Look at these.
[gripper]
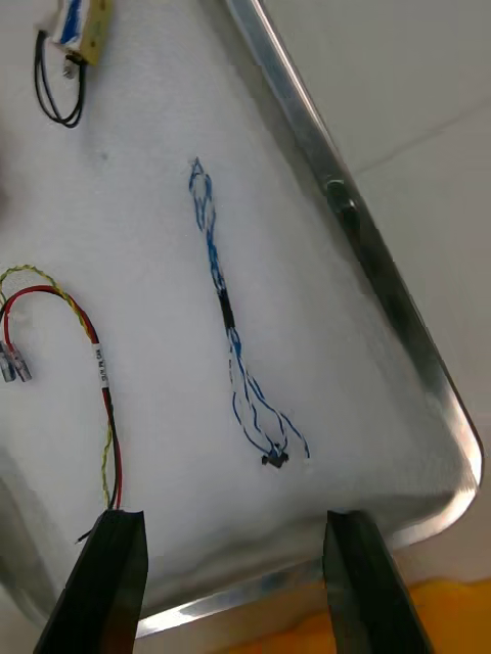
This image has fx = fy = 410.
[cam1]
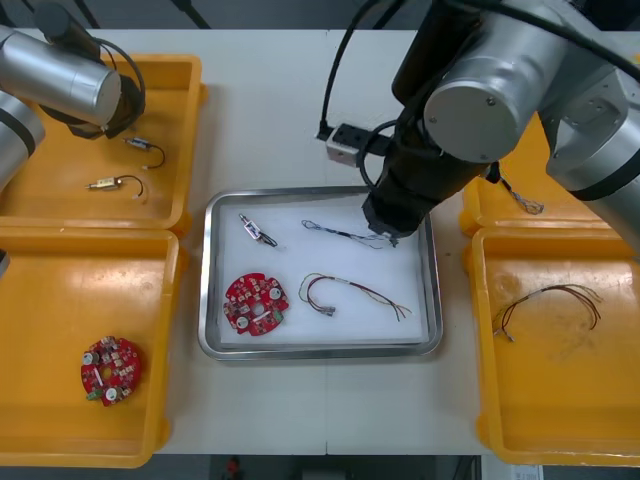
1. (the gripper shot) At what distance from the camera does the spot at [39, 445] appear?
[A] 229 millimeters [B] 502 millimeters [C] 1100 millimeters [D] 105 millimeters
A
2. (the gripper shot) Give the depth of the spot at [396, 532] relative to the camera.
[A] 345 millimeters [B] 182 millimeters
B
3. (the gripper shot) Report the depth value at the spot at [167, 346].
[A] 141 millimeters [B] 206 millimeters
B
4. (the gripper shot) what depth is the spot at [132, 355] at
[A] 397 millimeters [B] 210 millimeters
B
